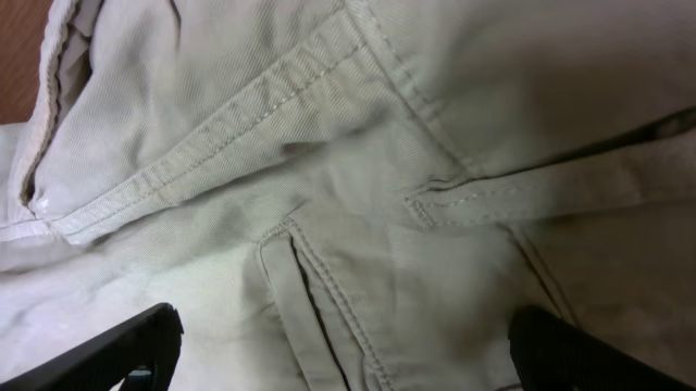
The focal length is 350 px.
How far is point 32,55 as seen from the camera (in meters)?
0.28

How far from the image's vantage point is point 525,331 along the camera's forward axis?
0.283ft

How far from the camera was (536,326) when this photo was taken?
82mm

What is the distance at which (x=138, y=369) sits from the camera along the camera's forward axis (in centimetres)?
8.0

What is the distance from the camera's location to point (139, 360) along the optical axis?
77 mm

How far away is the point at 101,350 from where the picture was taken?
0.218 ft

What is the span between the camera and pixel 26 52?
27.8cm

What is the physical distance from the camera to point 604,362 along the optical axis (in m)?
0.06

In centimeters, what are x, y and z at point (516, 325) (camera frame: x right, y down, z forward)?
(4.4, 3.4, 9.1)

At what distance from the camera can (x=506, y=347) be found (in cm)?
9.7

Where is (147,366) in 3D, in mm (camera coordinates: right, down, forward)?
(-46, 40, 82)
